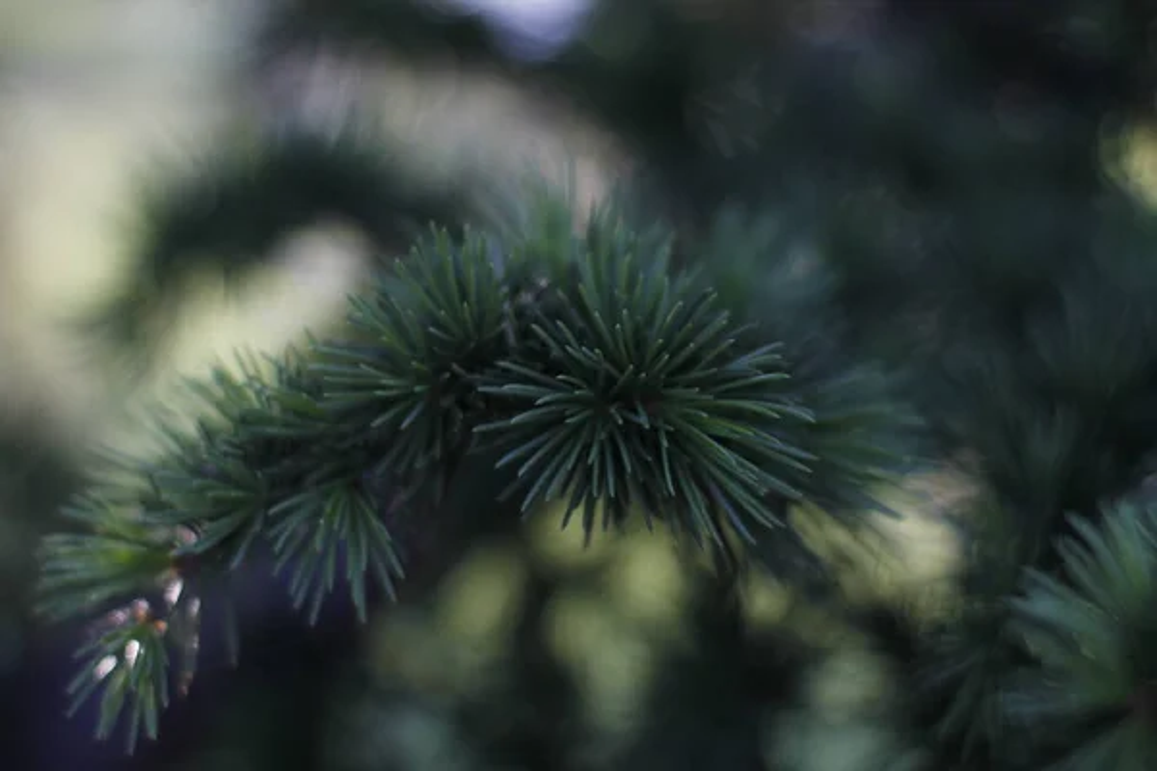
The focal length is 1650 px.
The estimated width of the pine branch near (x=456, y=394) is 1.9 inches.
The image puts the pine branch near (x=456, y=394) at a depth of 11.1 inches.
